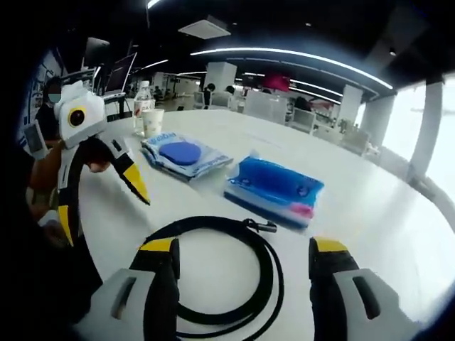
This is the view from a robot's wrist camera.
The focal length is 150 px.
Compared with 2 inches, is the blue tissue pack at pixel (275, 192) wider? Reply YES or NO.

YES.

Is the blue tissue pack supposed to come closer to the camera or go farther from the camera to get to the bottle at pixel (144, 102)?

farther

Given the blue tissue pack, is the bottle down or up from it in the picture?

up

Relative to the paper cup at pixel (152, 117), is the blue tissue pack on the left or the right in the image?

right

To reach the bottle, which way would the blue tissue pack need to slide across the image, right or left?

left

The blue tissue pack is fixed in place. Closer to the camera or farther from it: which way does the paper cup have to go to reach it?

closer

